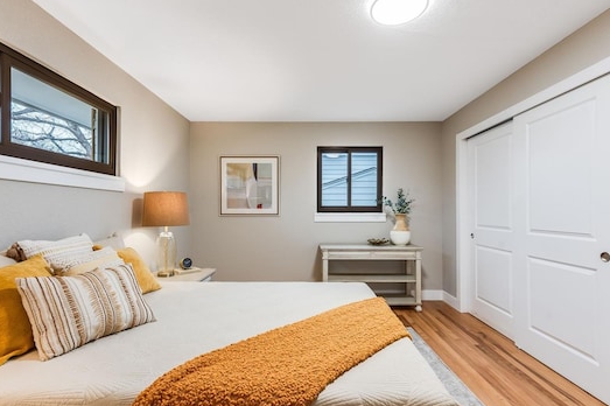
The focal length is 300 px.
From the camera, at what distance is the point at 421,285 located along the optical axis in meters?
3.89

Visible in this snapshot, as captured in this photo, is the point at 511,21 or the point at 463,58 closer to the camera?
the point at 511,21

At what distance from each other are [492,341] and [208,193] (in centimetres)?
362

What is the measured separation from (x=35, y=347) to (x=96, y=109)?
1.87 metres

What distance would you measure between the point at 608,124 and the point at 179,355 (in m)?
2.65

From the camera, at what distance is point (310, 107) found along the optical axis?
11.5ft

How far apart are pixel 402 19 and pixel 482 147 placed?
2.02m

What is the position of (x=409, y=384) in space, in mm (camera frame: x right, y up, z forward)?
(351, -605, 972)

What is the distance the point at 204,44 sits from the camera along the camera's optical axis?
2.20 metres

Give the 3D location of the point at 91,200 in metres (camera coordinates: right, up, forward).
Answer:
(-1.57, 0.02, 2.24)

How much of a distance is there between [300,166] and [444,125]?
199 centimetres

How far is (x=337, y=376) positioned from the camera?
1.01 metres

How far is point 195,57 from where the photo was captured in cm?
240

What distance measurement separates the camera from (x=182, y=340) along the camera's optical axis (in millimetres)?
1324

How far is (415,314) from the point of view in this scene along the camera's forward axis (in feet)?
11.2

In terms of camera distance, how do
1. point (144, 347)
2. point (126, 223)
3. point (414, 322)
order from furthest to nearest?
1. point (414, 322)
2. point (126, 223)
3. point (144, 347)

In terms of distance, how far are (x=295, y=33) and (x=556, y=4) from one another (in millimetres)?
1560

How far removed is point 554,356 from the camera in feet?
7.04

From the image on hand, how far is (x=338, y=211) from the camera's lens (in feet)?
13.4

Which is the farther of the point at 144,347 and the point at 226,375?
the point at 144,347

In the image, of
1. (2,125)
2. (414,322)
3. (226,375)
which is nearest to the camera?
(226,375)

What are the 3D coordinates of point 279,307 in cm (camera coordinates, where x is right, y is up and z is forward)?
(-15, -63, 179)

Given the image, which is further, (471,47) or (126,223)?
(126,223)
